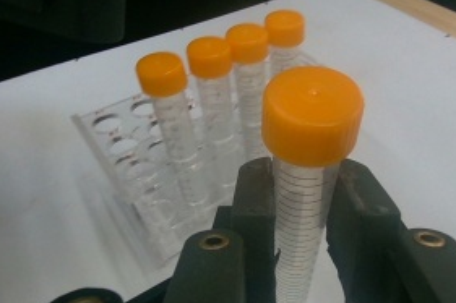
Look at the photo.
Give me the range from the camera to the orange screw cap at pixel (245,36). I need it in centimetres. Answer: Depth: 16.7 centimetres.
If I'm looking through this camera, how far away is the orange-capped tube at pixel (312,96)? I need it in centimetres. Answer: Approximately 6.3 centimetres.
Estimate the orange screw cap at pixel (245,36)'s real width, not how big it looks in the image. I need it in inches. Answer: That'd be about 0.7 inches.
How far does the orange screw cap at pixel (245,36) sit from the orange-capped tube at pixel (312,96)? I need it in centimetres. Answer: Around 12.0 centimetres.
